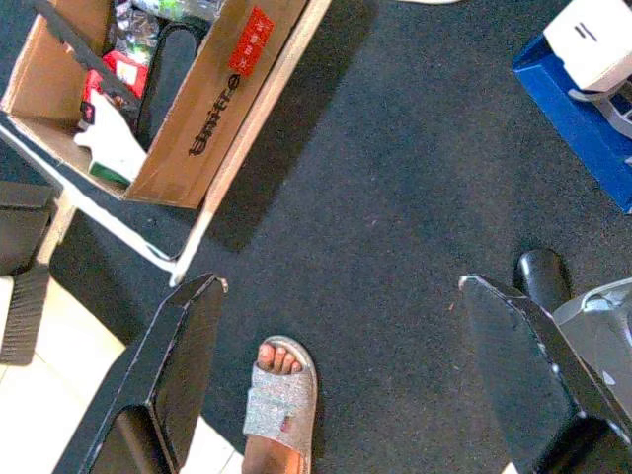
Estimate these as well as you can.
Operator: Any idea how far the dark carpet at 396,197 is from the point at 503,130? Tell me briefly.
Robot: ~182 mm
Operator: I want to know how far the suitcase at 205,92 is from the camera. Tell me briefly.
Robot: I'd need a view that shows the suitcase, and this one doesn't.
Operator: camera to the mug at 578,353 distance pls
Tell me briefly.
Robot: I don't see any mug in this image.
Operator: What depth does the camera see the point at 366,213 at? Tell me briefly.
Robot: I'd say 658 mm.
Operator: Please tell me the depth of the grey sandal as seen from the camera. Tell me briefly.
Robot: I'd estimate 641 mm.
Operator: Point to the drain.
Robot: This image doesn't seem to have a drain in it.
